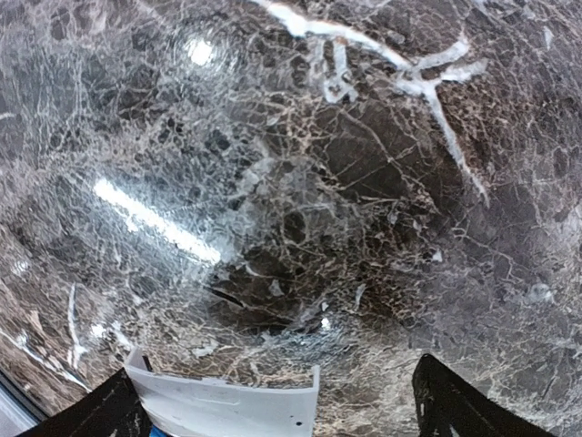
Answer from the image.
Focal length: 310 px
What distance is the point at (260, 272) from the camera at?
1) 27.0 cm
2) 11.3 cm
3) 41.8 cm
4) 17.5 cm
2) 11.3 cm
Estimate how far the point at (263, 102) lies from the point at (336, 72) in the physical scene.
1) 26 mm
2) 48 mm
1) 26 mm
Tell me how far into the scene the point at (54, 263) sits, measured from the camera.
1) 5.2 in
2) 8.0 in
1) 5.2 in
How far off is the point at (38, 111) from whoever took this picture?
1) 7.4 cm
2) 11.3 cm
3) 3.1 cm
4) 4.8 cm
2) 11.3 cm
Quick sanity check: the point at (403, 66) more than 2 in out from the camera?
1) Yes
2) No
1) Yes
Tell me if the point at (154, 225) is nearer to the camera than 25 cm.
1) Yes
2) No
1) Yes
